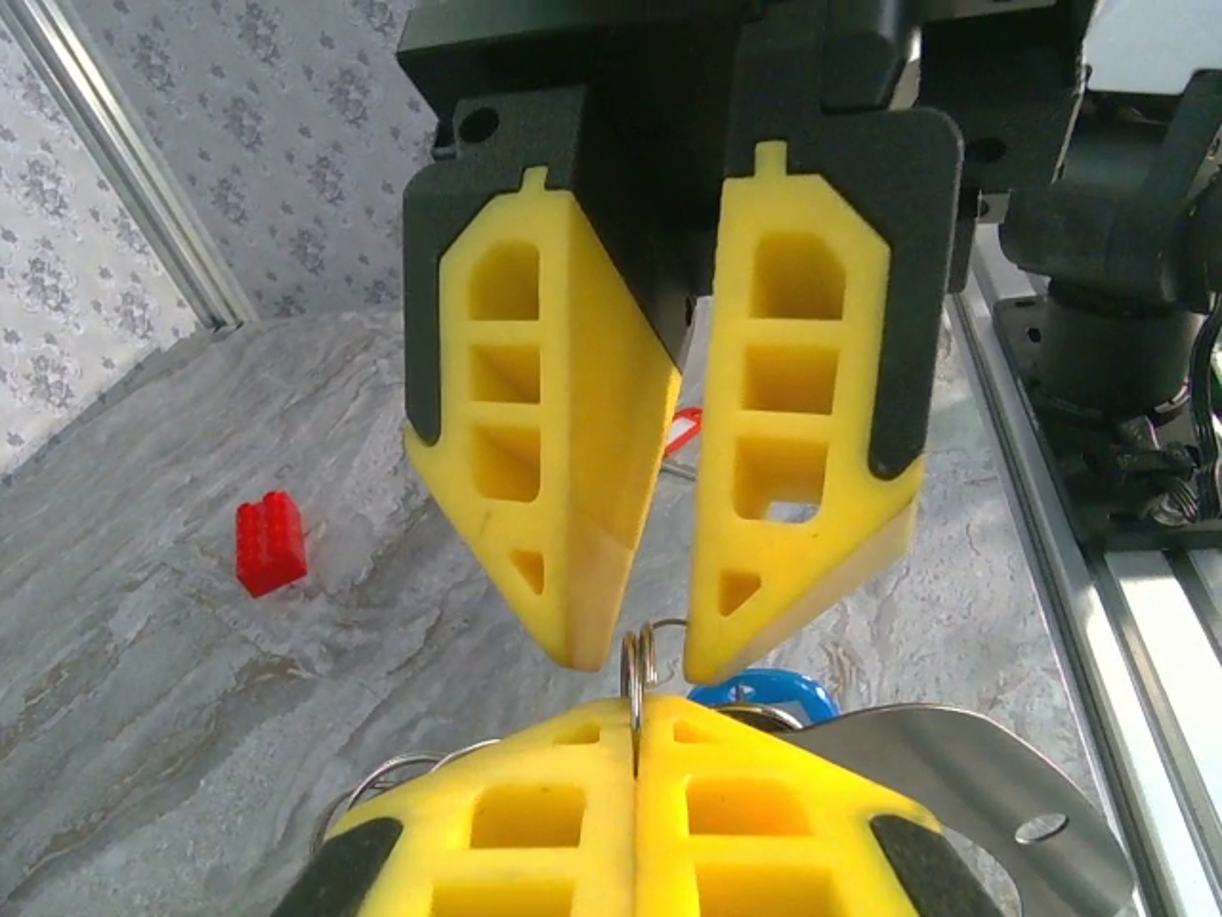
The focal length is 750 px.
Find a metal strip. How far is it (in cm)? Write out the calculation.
Location: (48, 37)
Opposite edges: (105, 174), (150, 144)
Apparent size = sqrt((150 - 105)^2 + (174 - 144)^2) = 54 px
Physical size: about 5.1 cm
Distance = focal length * physical size / apparent size = 750 * 5.1 / 54 = 70.8 cm
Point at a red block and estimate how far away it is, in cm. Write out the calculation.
Location: (270, 524)
Opposite edges: (237, 548), (303, 539)
Apparent size = sqrt((303 - 237)^2 + (548 - 539)^2) = 67 px
Physical size: about 3.6 cm
Distance = focal length * physical size / apparent size = 750 * 3.6 / 67 = 40.3 cm
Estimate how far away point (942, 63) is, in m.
0.110
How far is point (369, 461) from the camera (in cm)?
49.3
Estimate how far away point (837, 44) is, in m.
0.085
